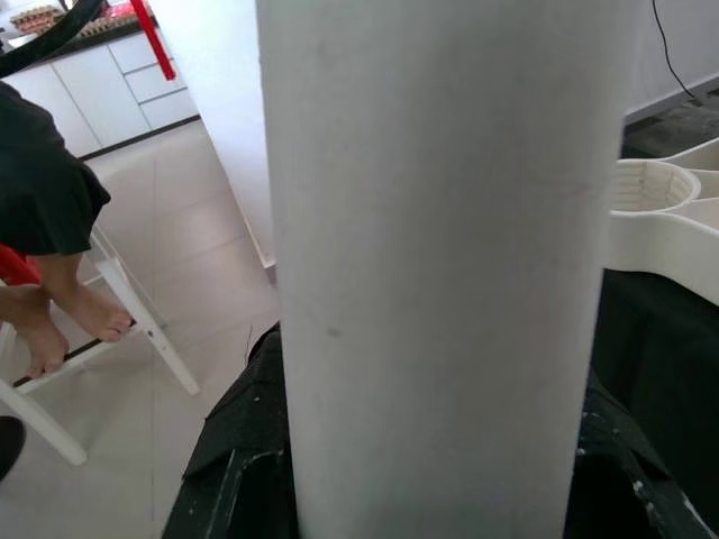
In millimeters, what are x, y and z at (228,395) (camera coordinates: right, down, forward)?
(-20, 20, 69)

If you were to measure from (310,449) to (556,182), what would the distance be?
0.138 ft

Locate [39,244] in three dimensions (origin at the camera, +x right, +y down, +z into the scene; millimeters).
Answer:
(-612, -40, 874)

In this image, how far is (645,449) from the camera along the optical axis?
0.195ft

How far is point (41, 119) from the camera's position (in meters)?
0.876

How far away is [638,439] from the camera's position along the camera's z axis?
0.061 m

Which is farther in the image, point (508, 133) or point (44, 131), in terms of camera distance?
point (44, 131)

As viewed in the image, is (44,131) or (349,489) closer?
(349,489)

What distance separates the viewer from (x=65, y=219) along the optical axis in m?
0.868

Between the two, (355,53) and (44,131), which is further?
(44,131)

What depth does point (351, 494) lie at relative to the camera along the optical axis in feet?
0.179

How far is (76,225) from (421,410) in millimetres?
1002

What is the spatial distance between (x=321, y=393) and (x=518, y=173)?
0.107 ft

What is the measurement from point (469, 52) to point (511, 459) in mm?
44

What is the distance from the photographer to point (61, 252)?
0.878 m

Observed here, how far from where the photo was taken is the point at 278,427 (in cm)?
6.1

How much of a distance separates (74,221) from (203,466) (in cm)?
98.4

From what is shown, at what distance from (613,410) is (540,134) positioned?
0.142 feet

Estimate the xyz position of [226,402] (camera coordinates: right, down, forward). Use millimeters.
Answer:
(-20, 20, 68)

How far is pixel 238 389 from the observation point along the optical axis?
6.9 cm

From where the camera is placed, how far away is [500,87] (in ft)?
0.145
